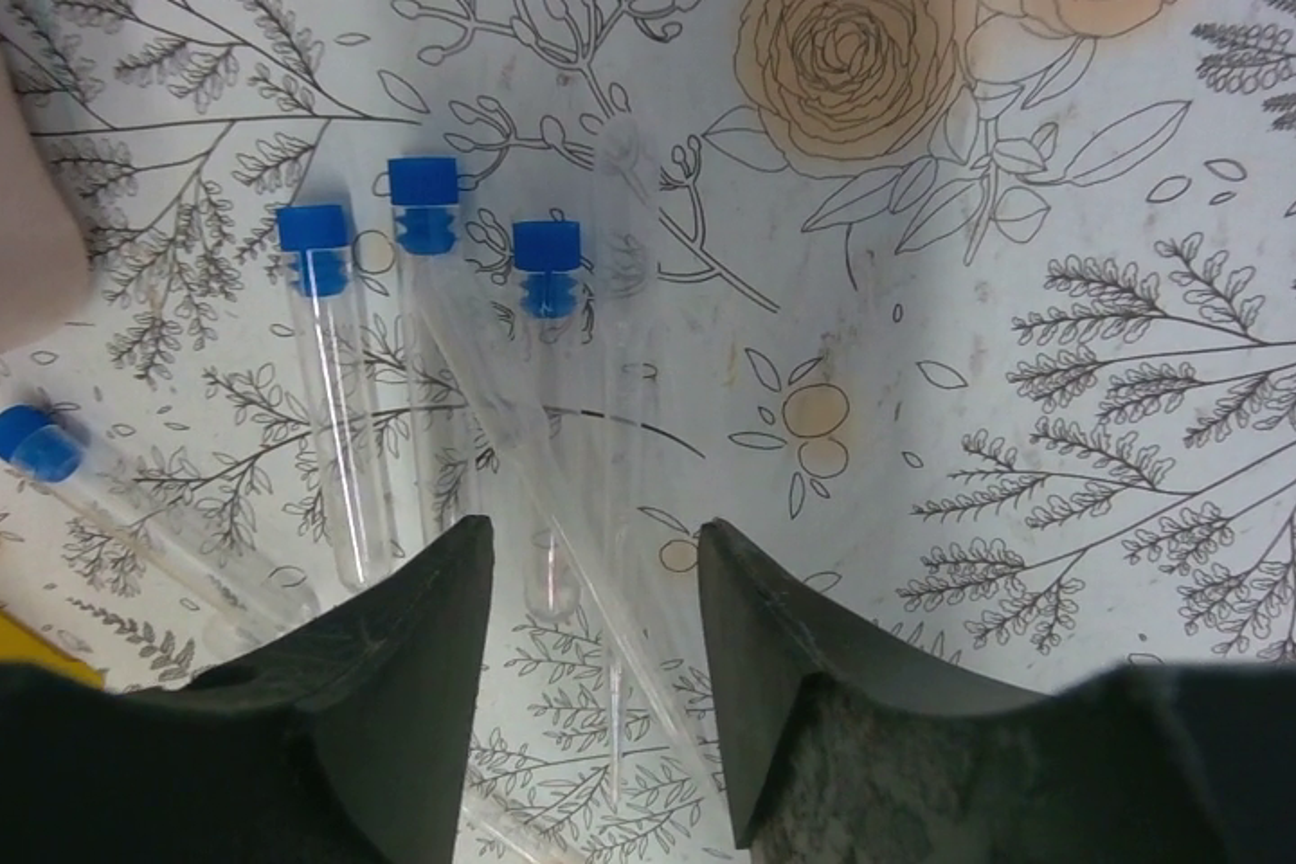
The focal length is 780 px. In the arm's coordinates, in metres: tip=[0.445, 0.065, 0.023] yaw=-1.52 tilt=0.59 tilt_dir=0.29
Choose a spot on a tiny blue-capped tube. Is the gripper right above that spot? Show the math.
Tiny blue-capped tube: at (544, 242)
Where the gripper would land: (608, 500)
Gap right in the picture ≈ -0.009 m
Gap up in the picture ≈ 0.055 m
Picture right, in the arm's axes = (cos(yaw), sin(yaw)) = (cos(-1.52), sin(-1.52)) = (0.051, -0.999)
Picture up, in the arm's axes = (-sin(yaw), cos(yaw)) = (0.999, 0.051)
Move = gap right * picture right + gap up * picture up = -0.009 * (0.051, -0.999) + 0.055 * (0.999, 0.051) = (0.054, 0.012) m
Goal = tip + move = (0.445, 0.065) + (0.054, 0.012) = (0.499, 0.077) m
Distance to move = sqrt(0.054^2 + 0.012^2) = 0.055 m
Lined up (within 0.02 m)? 0.055 >= 0.02, so no
